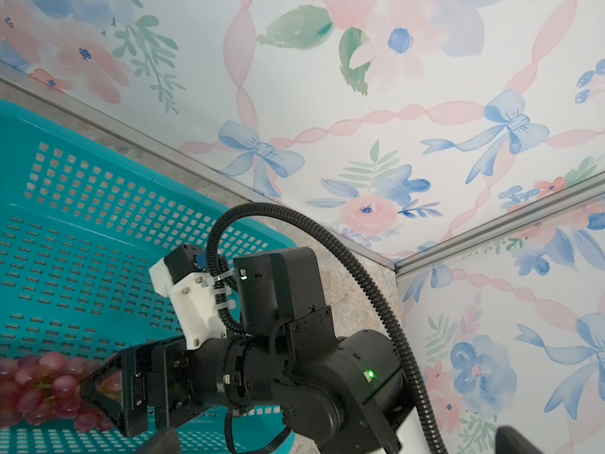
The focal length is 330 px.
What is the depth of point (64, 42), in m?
0.376
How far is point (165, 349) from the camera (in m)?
0.270
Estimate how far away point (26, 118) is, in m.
0.282
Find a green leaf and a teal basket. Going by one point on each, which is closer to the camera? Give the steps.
Green leaf: at (301, 28), depth ≈ 38.3 cm
Teal basket: at (29, 225), depth ≈ 34.1 cm
Depths: 34.1 < 38.3
Closer to the camera: teal basket
